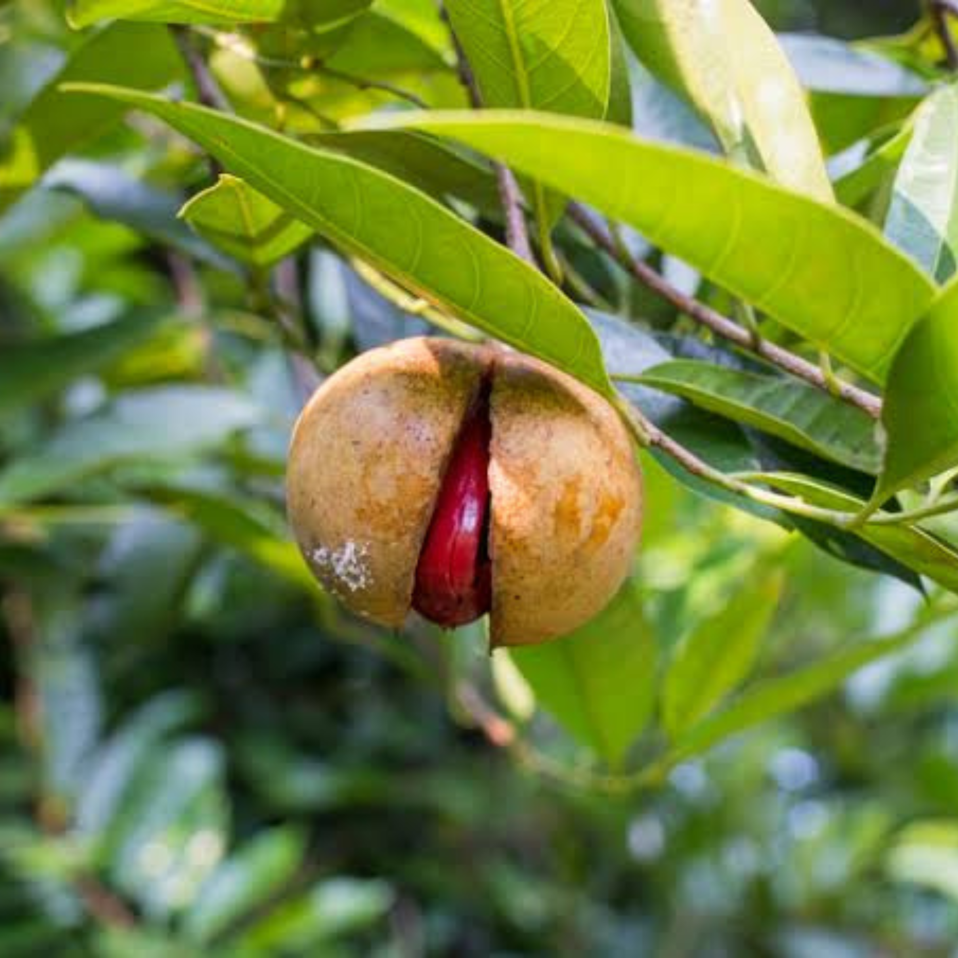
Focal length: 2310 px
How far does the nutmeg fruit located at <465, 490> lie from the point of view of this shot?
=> 16.4 in.
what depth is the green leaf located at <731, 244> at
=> 13.7 in.
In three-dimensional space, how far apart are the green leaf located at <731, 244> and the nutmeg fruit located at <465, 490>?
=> 3.5 in.
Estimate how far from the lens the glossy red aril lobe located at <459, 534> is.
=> 16.3 in.
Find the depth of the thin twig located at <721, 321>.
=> 17.5 in.
